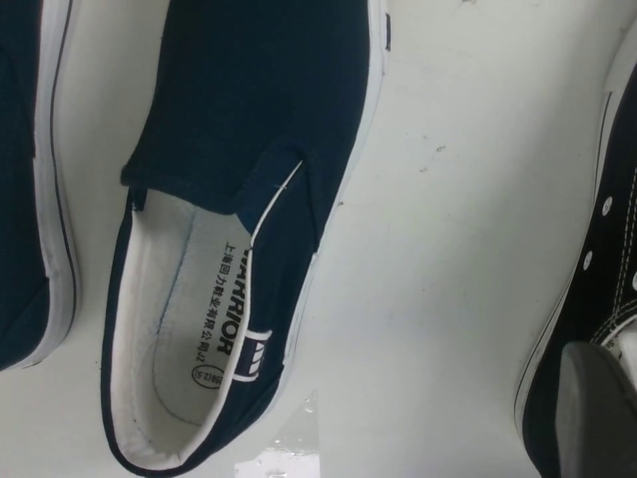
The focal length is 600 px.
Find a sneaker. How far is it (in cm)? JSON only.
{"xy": [271, 68], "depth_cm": 23.7}
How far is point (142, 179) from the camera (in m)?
0.210
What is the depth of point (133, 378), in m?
0.263
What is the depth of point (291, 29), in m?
0.241
